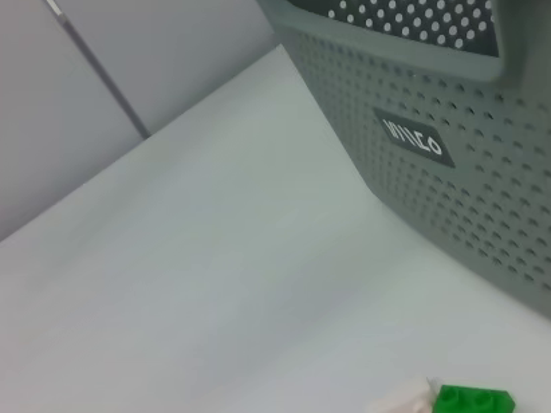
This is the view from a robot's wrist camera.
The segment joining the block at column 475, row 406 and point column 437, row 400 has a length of 2.0 cm.
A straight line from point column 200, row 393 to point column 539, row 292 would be 20.4 cm long.
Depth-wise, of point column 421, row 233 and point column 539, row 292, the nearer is point column 539, row 292.
